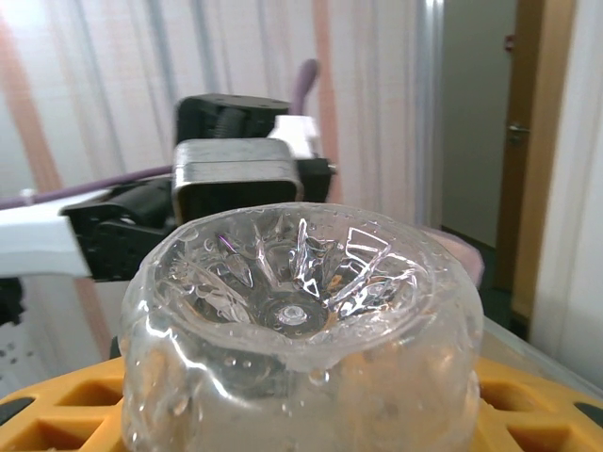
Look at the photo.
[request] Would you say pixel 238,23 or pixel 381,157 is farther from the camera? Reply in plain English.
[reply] Between pixel 238,23 and pixel 381,157, the greater distance from the camera belongs to pixel 381,157.
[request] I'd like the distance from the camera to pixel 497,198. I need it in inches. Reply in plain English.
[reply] From the lens, pixel 497,198 is about 99.4 inches away.
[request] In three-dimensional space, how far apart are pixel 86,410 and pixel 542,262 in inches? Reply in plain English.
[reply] The Euclidean distance from pixel 86,410 to pixel 542,262 measures 34.3 inches.
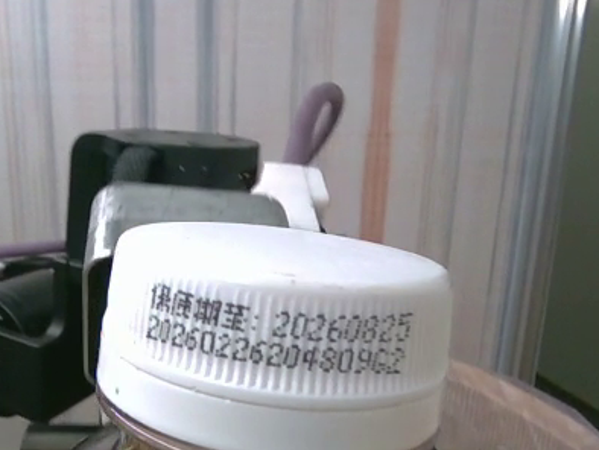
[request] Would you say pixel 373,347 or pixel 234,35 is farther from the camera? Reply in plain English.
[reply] Between pixel 373,347 and pixel 234,35, the greater distance from the camera belongs to pixel 234,35.
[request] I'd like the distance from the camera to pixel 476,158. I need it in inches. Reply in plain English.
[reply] From the lens, pixel 476,158 is about 33.5 inches away.
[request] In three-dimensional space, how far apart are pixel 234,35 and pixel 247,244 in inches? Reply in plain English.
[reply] The Euclidean distance from pixel 234,35 to pixel 247,244 measures 26.4 inches.
